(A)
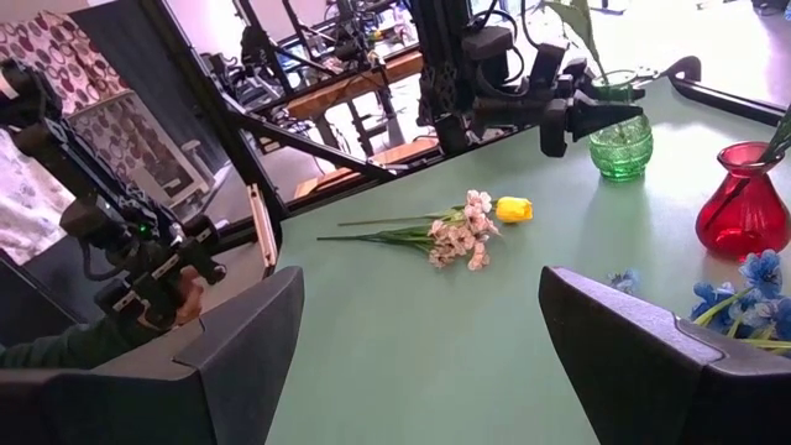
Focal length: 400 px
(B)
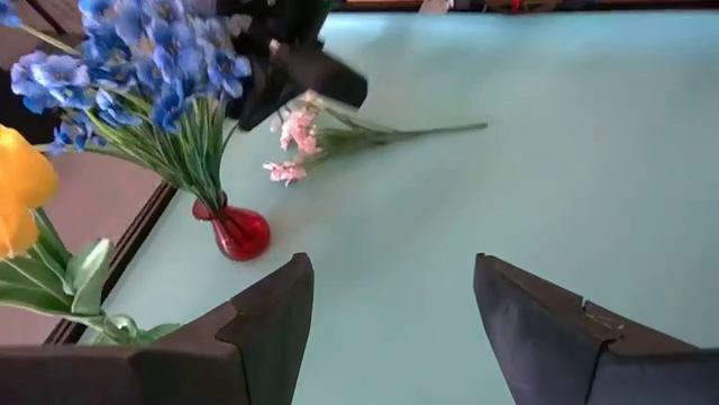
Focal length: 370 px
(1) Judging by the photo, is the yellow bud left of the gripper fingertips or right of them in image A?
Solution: right
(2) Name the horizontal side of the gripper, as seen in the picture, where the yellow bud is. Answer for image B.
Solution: left
